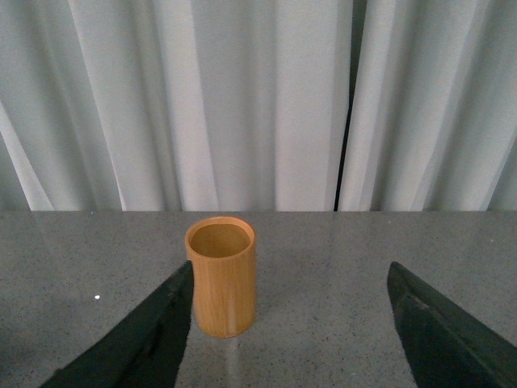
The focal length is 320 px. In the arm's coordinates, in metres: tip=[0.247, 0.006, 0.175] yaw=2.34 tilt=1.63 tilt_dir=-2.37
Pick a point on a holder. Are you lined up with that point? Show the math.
Holder: pixel (222, 276)
Spot straight below the gripper: below the image
Gap right in the image ≈ -0.050 m
Gap up in the image ≈ 0.185 m
Image right, in the arm's axes = (cos(yaw), sin(yaw)) = (cos(2.34), sin(2.34)) = (-0.696, 0.718)
Image up, in the arm's axes = (-sin(yaw), cos(yaw)) = (-0.718, -0.696)
Move = gap right · image right + gap up · image up = -0.050 · (-0.696, 0.718) + 0.185 · (-0.718, -0.696) = (-0.098, -0.165) m
New position = tip + move = (0.247, 0.006) + (-0.098, -0.165) = (0.149, -0.159) m
Length of the move = √((-0.098)² + (-0.165)²) = 0.192 m
Lined up (within 0.02 m)? 0.192 ≥ 0.02, so no
